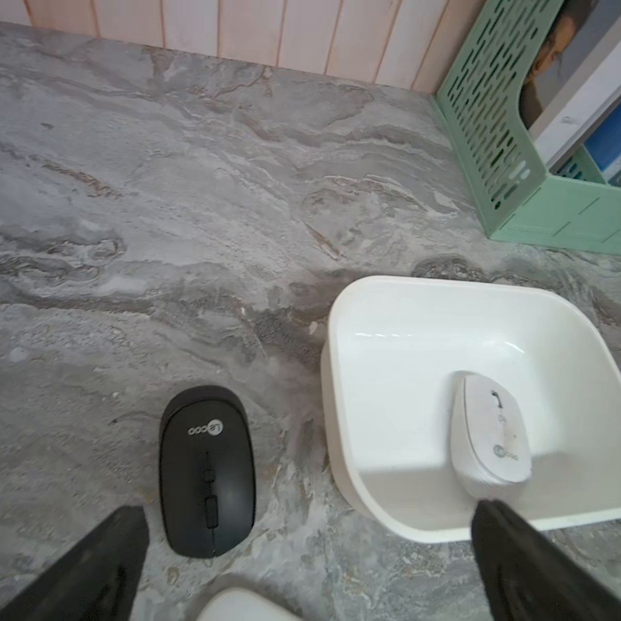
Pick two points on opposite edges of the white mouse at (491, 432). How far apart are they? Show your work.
Physical span ≈ 6.2 cm
Endpoints: (450, 443), (524, 424)
Apparent span = √((524 - 450)² + (443 - 424)²) = 76 px
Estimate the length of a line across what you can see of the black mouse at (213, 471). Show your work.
Physical span ≈ 5.5 cm
Endpoints: (159, 475), (254, 468)
Apparent span = √((254 - 159)² + (475 - 468)²) = 95 px
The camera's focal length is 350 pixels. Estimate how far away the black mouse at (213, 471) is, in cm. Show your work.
Depth = focal length · physical span / apparent span = 350 · 5.5 / 95 = 20.3 cm
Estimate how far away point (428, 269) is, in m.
0.36
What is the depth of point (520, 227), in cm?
39.6
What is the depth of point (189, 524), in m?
0.20
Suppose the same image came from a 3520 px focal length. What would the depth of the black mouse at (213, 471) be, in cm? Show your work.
Depth = focal length · physical span / apparent span = 3520 · 5.5 / 95 = 203.8 cm
